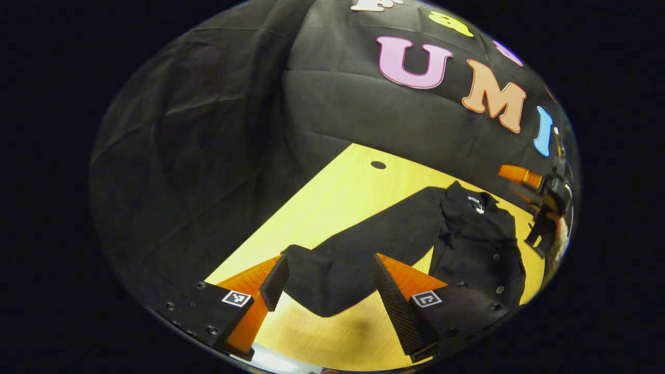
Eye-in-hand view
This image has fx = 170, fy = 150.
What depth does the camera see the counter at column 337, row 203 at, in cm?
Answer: 33 cm.
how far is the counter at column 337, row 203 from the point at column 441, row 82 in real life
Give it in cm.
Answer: 65 cm.
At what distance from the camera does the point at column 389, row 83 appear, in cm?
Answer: 50 cm.
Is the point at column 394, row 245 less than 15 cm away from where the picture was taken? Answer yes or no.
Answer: No.
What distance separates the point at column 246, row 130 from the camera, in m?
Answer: 0.52 m.
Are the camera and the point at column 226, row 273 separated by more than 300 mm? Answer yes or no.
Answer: No.
